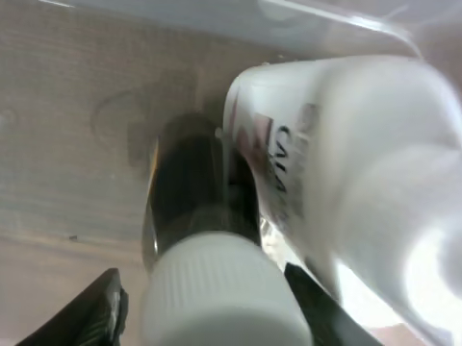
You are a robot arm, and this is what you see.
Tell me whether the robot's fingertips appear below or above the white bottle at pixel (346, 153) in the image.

The robot's fingertips appear below the white bottle at pixel (346, 153) in the image.

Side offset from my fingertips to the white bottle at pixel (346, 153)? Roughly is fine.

Maybe 4 centimetres right.

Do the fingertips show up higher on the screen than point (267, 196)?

No.

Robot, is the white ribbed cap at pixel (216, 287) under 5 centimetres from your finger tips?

yes

